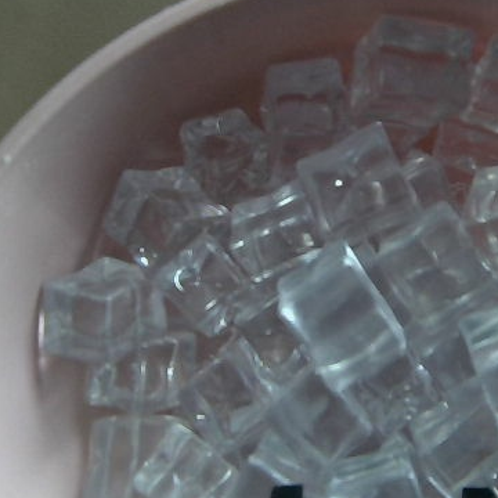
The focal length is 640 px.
Is the measured width of the ice at pixel [100, 310] below 0.05m?
1) No 2) Yes
Answer: 2
To get the ice at pixel [100, 310] to the horizontal middle of the wrist-camera image, which way does it need to be moved sideways?
1) left 2) right
Answer: 2
